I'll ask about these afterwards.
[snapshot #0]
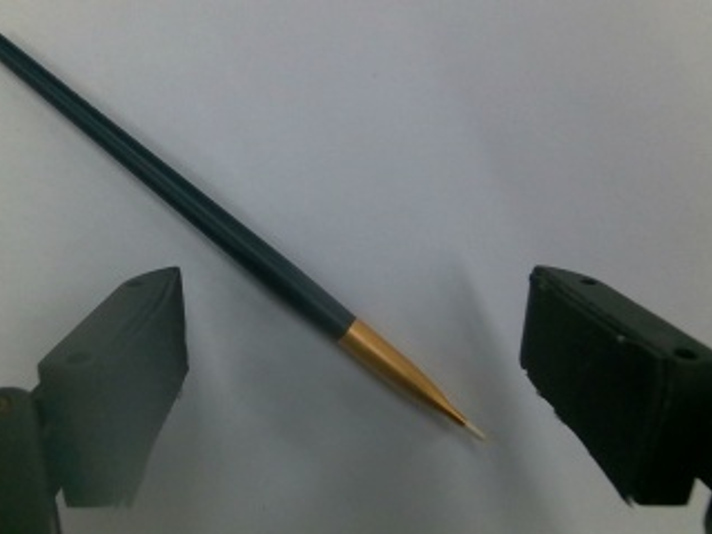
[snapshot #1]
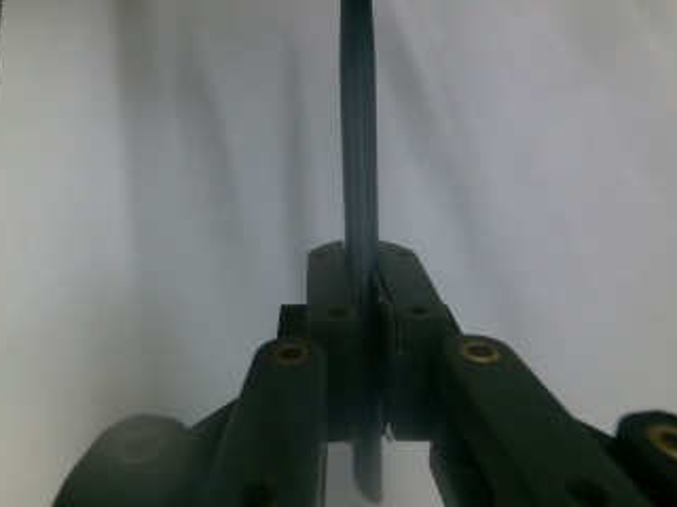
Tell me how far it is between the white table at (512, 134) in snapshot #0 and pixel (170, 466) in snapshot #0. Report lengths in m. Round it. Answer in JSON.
{"estimate_m": 0.12}
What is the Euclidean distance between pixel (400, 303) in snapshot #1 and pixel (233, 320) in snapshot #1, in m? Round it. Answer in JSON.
{"estimate_m": 0.09}
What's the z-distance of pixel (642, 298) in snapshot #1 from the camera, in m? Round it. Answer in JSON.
{"estimate_m": 0.16}
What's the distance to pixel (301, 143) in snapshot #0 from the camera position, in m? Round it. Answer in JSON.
{"estimate_m": 0.12}
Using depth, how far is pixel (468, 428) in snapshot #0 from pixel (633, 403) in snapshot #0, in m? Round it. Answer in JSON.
{"estimate_m": 0.06}
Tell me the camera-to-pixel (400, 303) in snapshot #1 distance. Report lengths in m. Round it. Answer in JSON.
{"estimate_m": 0.08}
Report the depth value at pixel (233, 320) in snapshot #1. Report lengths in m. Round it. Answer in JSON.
{"estimate_m": 0.16}
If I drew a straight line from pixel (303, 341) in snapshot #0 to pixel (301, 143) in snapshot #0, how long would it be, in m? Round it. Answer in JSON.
{"estimate_m": 0.05}
